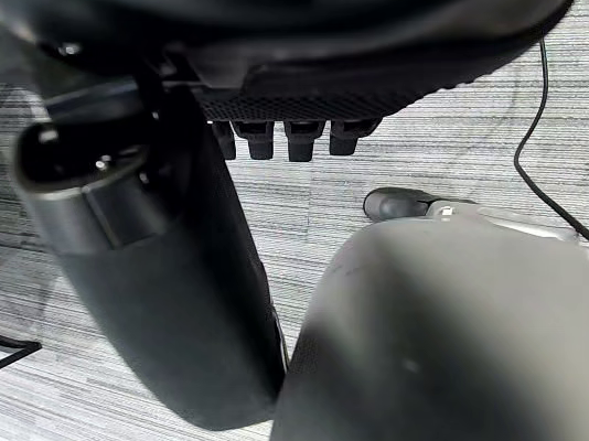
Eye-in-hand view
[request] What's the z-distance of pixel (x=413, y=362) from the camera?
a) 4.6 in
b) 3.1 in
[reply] b
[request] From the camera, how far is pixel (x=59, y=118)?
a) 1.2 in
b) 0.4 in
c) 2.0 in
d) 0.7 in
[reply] c
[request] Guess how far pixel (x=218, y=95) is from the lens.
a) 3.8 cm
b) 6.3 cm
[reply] b
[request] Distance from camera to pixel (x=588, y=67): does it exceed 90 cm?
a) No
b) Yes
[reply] a
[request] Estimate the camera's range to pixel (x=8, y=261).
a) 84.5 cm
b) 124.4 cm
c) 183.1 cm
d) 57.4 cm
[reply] a
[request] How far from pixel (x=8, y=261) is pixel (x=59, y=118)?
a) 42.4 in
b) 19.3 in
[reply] a
